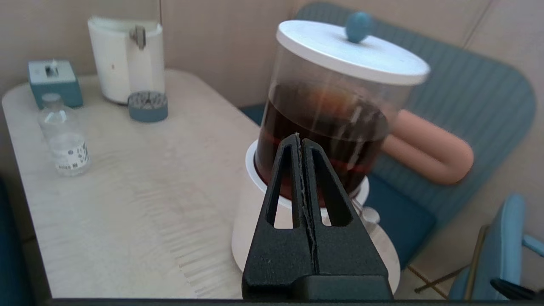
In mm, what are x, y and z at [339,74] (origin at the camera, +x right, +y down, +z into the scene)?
(67, -83, 275)

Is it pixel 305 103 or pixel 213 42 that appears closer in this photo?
pixel 305 103

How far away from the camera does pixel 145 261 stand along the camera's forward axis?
0.523m

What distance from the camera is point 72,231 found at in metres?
0.541

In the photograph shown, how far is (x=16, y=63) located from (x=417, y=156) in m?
1.525

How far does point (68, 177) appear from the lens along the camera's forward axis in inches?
25.49

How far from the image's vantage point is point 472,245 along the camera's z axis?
1.218 metres

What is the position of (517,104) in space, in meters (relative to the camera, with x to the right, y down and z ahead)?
(0.858, -0.186, 0.956)

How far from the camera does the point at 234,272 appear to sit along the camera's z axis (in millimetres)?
540

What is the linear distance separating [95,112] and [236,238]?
0.680 m

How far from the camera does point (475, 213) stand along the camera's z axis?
1165 mm

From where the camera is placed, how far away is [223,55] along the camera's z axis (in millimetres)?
1381

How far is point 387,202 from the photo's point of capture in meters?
1.264

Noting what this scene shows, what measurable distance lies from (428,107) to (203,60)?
1.034m

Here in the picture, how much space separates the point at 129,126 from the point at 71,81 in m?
0.219

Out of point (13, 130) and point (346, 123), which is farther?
point (13, 130)

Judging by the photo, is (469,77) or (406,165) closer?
(469,77)

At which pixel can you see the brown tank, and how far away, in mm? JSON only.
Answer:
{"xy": [327, 123], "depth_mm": 310}
